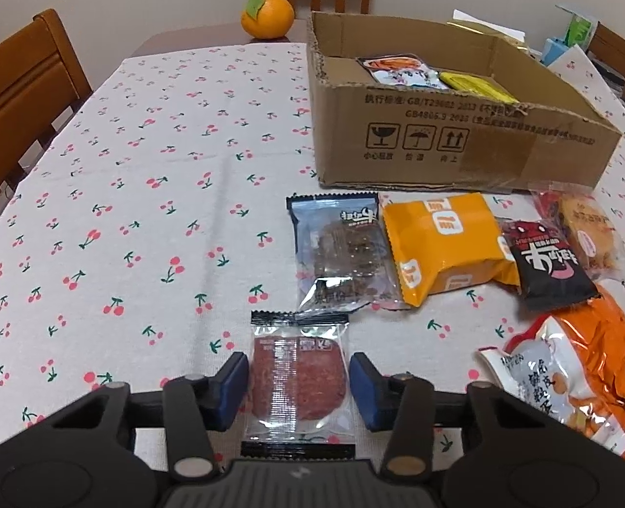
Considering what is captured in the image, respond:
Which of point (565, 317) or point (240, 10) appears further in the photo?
point (240, 10)

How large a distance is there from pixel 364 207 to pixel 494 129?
105 millimetres

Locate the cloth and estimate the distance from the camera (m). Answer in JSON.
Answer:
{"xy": [133, 202], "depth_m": 0.234}

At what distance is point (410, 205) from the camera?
0.658 feet

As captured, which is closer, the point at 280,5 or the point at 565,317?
the point at 565,317

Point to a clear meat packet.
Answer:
(297, 377)

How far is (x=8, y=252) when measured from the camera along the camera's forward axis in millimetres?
201

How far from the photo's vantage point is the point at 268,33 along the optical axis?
462mm

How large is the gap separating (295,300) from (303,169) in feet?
0.365

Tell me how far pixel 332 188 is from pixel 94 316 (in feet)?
0.562

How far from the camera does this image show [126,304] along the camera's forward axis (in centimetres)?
18.0

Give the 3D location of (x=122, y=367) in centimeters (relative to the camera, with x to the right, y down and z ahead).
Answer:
(-9.5, 5.6, 15.6)

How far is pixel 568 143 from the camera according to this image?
0.211m

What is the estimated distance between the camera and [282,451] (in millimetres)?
121

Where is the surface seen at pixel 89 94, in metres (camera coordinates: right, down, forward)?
(-0.327, -0.242, 0.424)

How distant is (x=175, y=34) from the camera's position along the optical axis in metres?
0.539

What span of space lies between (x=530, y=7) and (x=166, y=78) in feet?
4.691

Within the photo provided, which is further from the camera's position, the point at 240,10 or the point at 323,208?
the point at 240,10

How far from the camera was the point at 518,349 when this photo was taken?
0.505 feet
